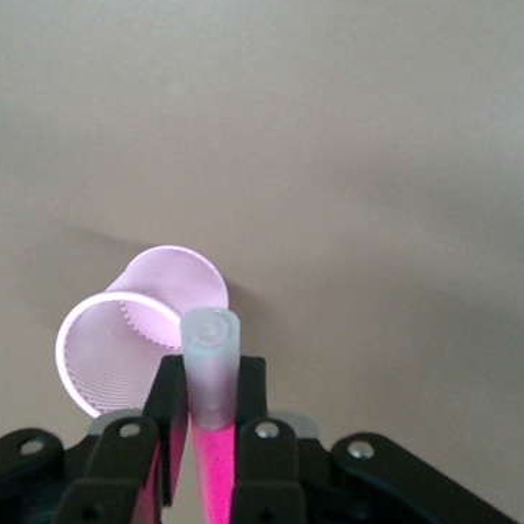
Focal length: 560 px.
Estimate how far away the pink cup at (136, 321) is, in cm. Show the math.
Actual size ≈ 12.5 cm
Endpoints: (73, 398), (194, 252)
Size in pixels = √((194 − 73)² + (398 − 252)²) = 190 px
Distance from the camera = focal length × actual size / size in pixels = 560 × 12.5 / 190 = 36.8 cm
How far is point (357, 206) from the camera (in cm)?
37.8
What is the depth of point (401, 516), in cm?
9.4
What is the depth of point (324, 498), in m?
0.108
